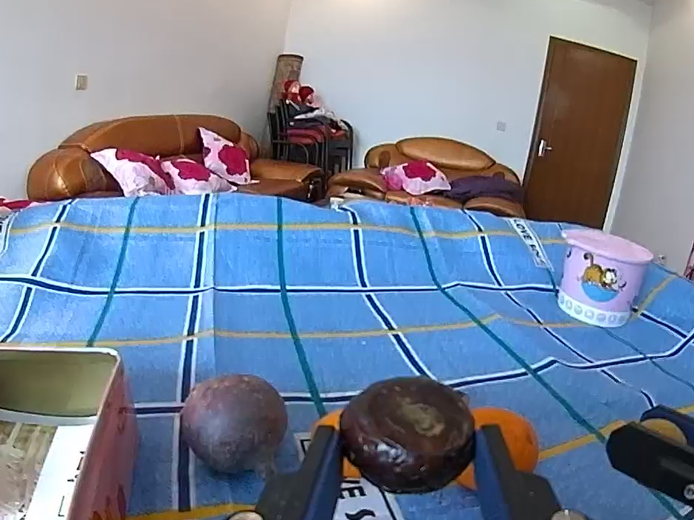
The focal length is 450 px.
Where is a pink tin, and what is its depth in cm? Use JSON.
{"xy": [602, 267], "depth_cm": 42.4}
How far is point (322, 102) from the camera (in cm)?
404.7
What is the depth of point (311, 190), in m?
3.352
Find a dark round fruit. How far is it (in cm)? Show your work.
Position in the image: (405, 430)
Endpoints: (342, 435), (473, 435)
Size in the image = 473 - 342 = 131 px
True size ≈ 3.5 cm
Depth = focal length * true size / size in the image = 450 * 3.5 / 131 = 12.0 cm
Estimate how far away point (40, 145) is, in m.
1.727
